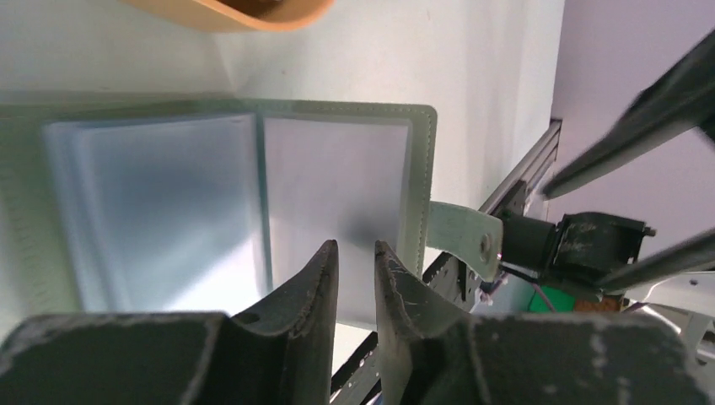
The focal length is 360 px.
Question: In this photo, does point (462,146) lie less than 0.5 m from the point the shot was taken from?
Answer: yes

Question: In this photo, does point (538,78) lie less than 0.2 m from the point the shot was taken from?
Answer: no

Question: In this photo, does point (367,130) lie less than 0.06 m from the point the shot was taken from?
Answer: no

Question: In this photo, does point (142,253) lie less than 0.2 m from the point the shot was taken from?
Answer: yes

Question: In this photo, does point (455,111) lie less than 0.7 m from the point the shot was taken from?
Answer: yes

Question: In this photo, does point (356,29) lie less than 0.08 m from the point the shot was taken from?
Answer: no

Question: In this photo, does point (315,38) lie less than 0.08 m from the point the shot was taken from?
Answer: no

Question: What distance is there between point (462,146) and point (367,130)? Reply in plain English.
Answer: roughly 0.221 m

